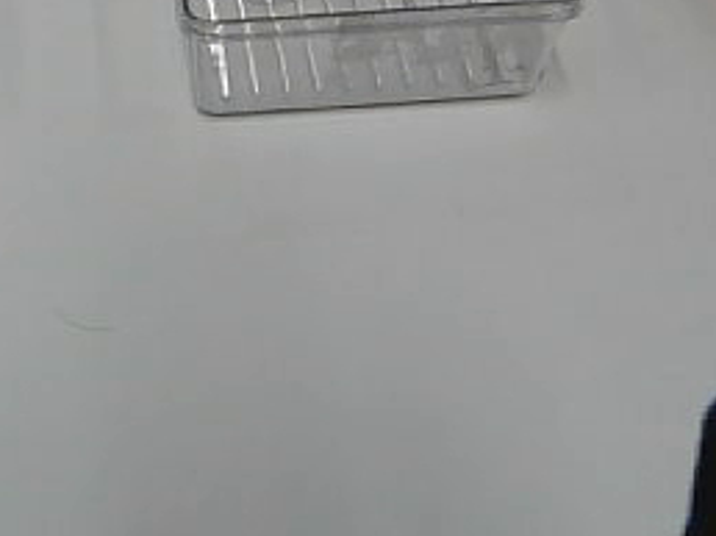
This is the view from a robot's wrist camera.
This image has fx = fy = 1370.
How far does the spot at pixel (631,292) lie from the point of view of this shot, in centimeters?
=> Close to 45.0 cm.
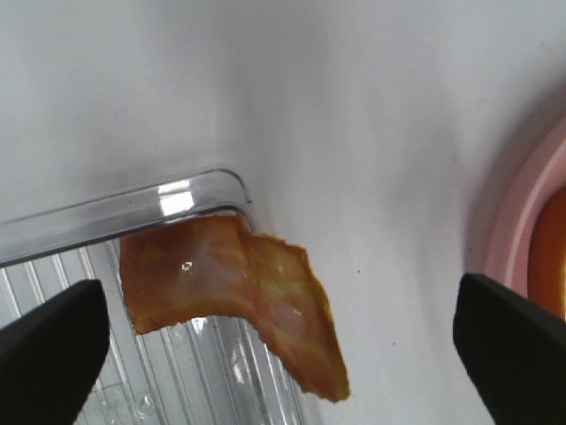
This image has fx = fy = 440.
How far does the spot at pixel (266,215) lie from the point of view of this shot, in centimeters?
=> Close to 19.6 cm.
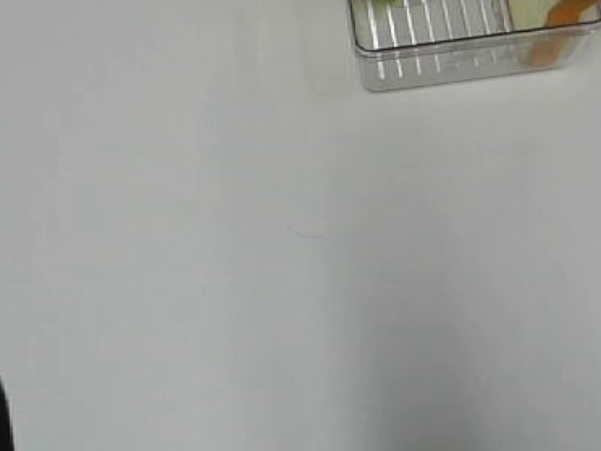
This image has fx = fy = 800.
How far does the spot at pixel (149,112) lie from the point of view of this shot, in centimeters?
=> Close to 45.0 cm.
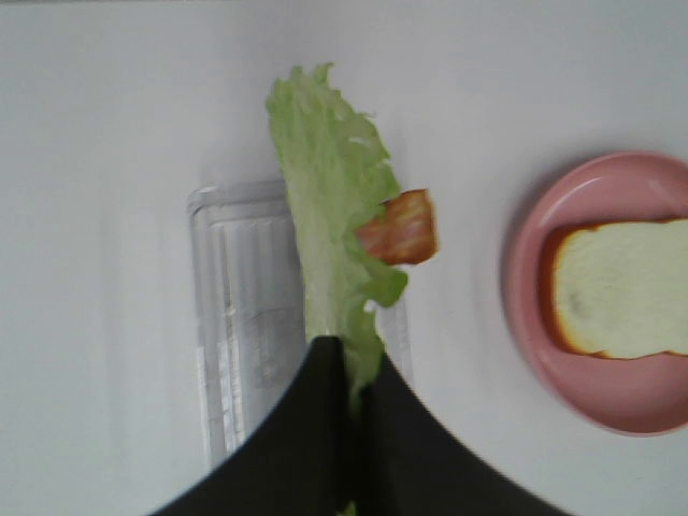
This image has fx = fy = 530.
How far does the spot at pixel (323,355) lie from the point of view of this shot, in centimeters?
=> Close to 10.5 cm.
